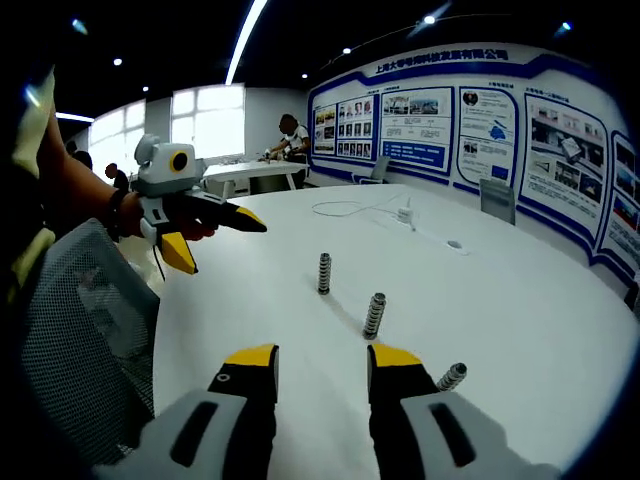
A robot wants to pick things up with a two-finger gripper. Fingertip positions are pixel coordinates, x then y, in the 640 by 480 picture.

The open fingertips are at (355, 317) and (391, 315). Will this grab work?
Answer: Yes

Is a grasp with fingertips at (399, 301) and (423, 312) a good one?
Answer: No

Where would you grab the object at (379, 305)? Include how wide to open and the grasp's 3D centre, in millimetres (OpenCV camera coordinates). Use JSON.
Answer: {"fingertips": [[361, 311], [388, 324]], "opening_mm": 33, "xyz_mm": [53, 74, 207]}

